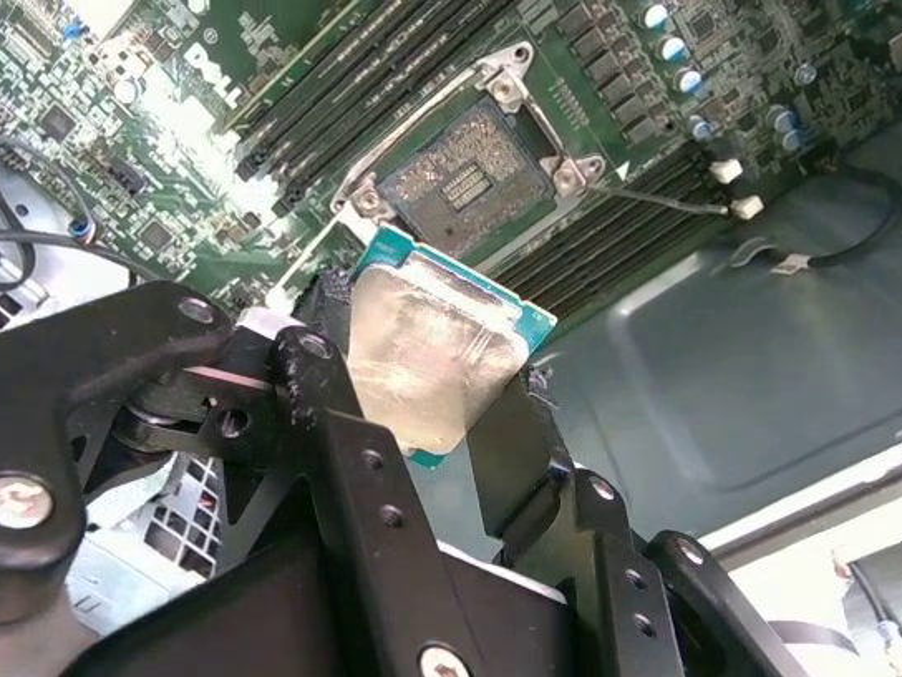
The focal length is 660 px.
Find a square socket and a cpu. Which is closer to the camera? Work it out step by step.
Square socket: at (481, 175), depth ≈ 27.8 cm
Cpu: at (433, 352), depth ≈ 14.6 cm
Depths: 14.6 < 27.8
Closer: cpu
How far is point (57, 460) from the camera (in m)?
0.067
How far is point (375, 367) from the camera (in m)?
0.148
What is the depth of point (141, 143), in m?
0.276
